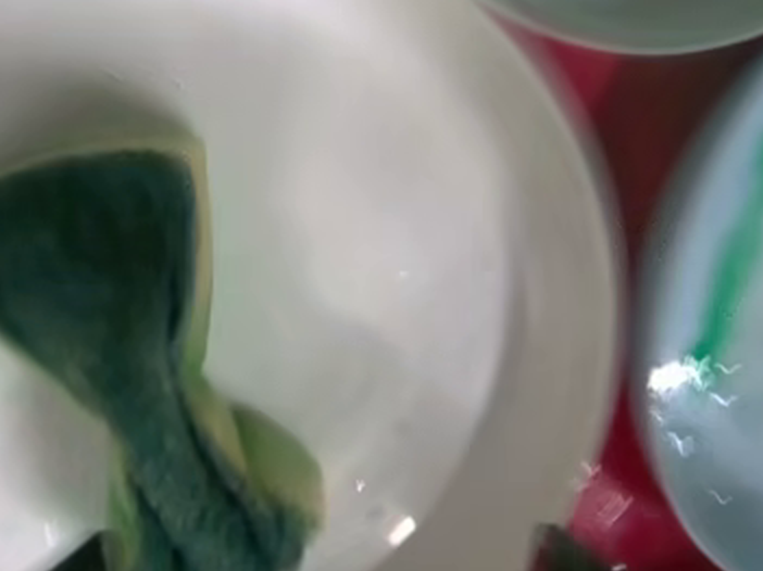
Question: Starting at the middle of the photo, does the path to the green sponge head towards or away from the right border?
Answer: away from

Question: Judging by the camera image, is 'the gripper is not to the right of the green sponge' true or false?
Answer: false

